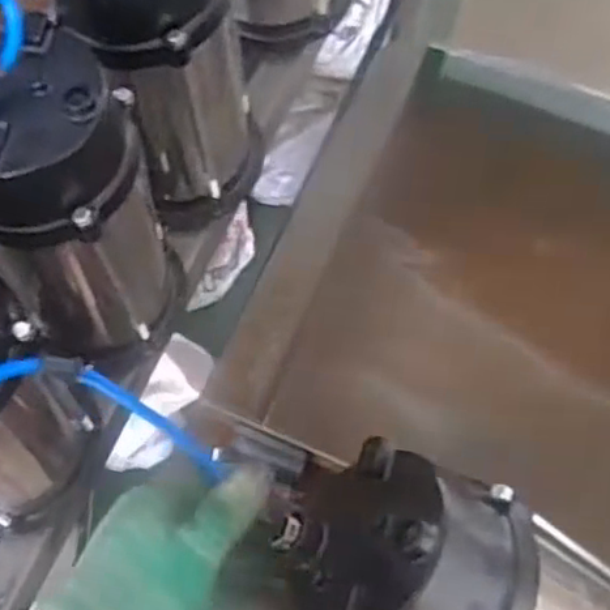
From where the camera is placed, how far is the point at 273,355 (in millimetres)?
699

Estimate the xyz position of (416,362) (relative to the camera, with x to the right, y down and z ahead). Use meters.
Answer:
(0.113, 0.060, 0.869)

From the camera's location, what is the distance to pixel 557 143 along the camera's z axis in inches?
33.83

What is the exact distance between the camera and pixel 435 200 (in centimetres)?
88.3

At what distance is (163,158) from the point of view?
702 mm

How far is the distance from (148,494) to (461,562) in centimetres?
15.7

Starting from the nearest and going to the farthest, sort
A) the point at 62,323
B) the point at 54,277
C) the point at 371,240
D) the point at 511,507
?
the point at 511,507, the point at 54,277, the point at 62,323, the point at 371,240

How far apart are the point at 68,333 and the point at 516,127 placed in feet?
1.59

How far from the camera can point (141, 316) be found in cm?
63.8

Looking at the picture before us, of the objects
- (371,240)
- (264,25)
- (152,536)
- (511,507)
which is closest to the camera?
(152,536)

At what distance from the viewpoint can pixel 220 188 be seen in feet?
2.35

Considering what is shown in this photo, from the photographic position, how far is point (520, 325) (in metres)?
0.91

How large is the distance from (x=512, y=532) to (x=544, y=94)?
53.6 centimetres

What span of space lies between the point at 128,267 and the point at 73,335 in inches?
4.12

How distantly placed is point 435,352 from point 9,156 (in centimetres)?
51.9

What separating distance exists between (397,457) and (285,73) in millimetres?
477

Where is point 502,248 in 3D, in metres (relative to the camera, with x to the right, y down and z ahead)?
(0.202, -0.057, 0.897)

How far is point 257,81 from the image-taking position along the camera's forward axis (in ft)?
2.62

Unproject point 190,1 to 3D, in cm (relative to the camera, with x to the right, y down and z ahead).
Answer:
(-7.6, -19.7, 55.5)

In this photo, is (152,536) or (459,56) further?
(459,56)

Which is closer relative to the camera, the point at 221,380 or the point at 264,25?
the point at 221,380

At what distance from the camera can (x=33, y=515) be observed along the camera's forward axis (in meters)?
0.61

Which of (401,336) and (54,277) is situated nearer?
(54,277)
